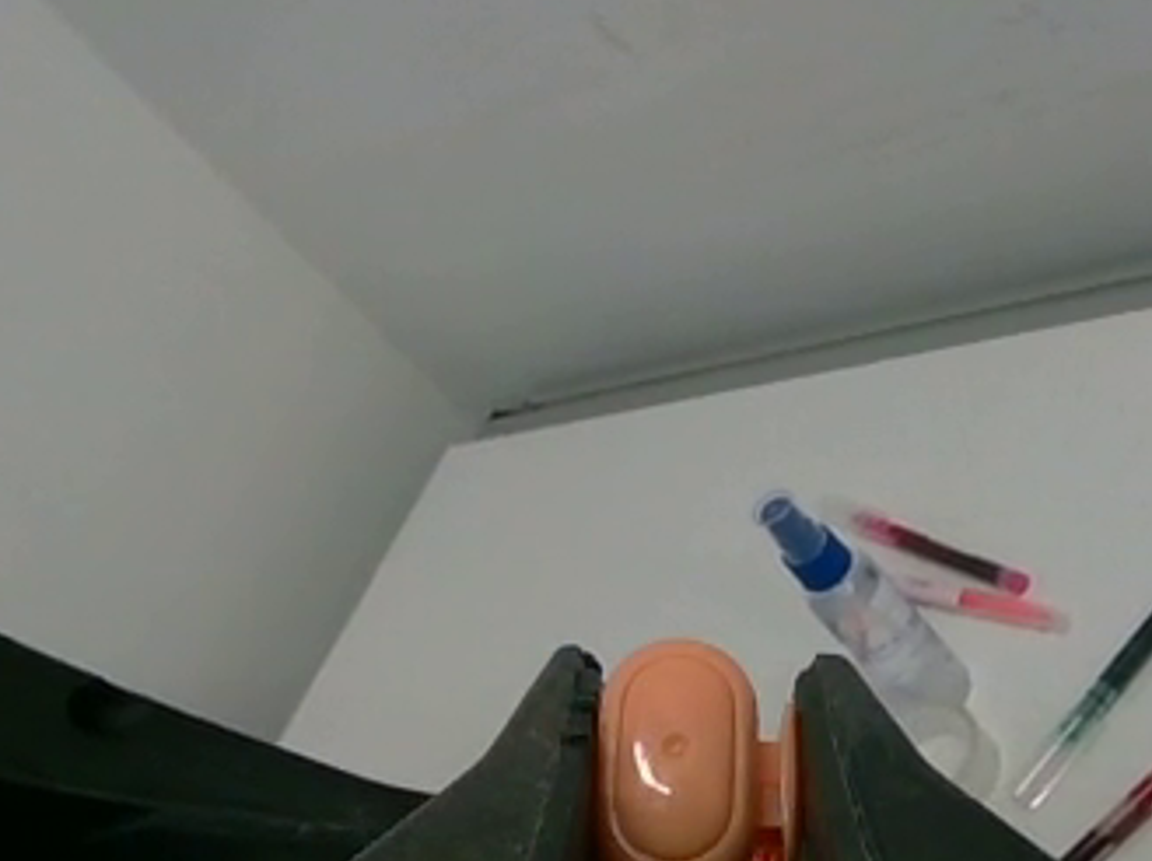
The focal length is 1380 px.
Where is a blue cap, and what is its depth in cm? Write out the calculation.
Location: (817, 558)
Edges: (761, 502), (838, 578)
Span in pixels = sqrt((838 - 761)^2 + (578 - 502)^2) = 108 px
Physical span: about 4.2 cm
Distance from the camera = focal length * physical span / span in pixels = 1380 * 4.2 / 108 = 53.7 cm
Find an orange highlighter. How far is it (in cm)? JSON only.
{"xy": [691, 792], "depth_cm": 11.8}
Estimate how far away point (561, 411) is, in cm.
99.1
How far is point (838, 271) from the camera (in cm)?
83.1
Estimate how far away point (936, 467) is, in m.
0.674
